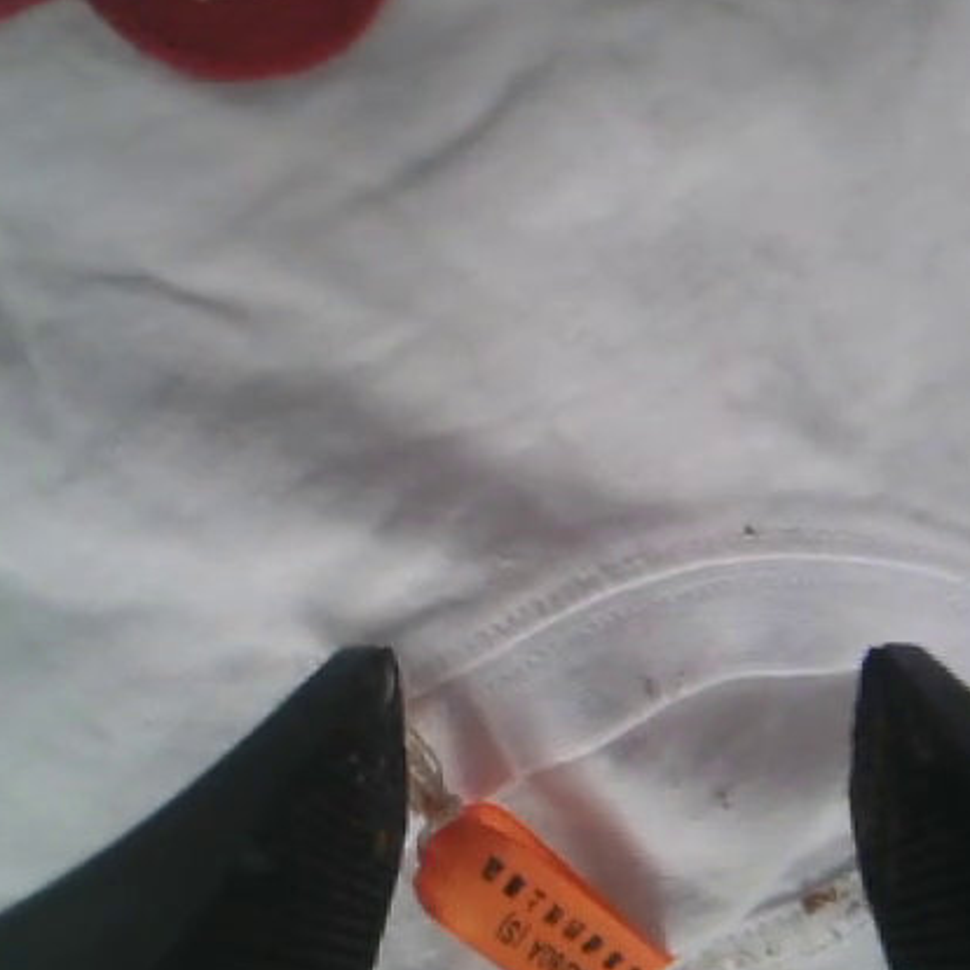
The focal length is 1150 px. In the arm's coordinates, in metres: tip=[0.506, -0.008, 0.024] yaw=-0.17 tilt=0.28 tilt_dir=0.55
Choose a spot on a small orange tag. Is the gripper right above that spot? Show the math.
Small orange tag: pixel (528, 917)
Going straight down, the gripper lands at: (576, 610)
Error right in the image: about -0.008 m
Error up in the image: about -0.034 m
Image right, in the arm's axes = (cos(yaw), sin(yaw)) = (cos(-0.17), sin(-0.17)) = (0.986, -0.169)
Image up, in the arm's axes = (-sin(yaw), cos(yaw)) = (0.169, 0.986)
Move = error right * image right + error up * image up = -0.008 * (0.986, -0.169) + (-0.034) * (0.169, 0.986) = (-0.014, -0.032) m
Goal = tip + move = (0.506, -0.008) + (-0.014, -0.032) = (0.492, -0.040) m
Length of the move = sqrt((-0.014)^2 + (-0.032)^2) = 0.035 m
Lined up (within 0.02 m)? 0.035 >= 0.02, so no
